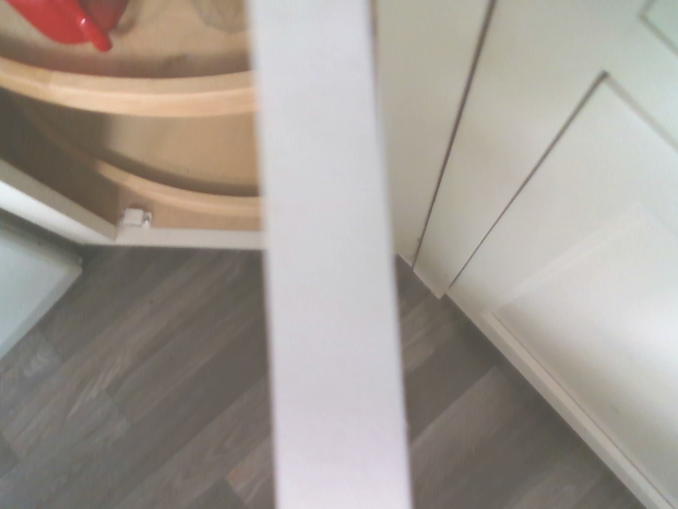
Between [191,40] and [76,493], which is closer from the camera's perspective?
[191,40]

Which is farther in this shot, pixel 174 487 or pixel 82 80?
pixel 174 487

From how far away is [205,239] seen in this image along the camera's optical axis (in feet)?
2.79

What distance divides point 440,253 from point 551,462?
34.6 cm

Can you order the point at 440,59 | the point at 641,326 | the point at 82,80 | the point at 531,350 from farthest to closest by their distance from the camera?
the point at 531,350
the point at 82,80
the point at 641,326
the point at 440,59

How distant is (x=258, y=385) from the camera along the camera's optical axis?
90.0 centimetres

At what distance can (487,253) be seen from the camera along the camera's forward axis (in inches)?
22.43

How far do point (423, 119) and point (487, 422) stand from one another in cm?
53.9

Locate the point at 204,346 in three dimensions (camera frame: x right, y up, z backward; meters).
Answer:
(-0.184, -0.127, -0.914)

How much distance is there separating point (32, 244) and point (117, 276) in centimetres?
18.8

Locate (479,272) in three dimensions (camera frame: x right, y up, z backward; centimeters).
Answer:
(13.5, -1.7, -63.5)

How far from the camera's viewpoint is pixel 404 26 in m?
0.37

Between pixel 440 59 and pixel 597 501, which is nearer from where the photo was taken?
pixel 440 59

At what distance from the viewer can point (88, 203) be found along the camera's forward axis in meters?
0.86

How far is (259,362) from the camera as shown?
2.970ft

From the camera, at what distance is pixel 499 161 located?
1.323 ft

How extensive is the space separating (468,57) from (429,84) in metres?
0.07

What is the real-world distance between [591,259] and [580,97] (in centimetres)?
14.7

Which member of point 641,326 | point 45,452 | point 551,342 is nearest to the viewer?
point 641,326

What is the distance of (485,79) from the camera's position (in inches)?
13.40

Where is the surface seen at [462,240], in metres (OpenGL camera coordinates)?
(0.112, 0.012, -0.600)

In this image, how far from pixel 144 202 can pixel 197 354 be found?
219 mm

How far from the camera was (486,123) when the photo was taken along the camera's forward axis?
37.8 centimetres
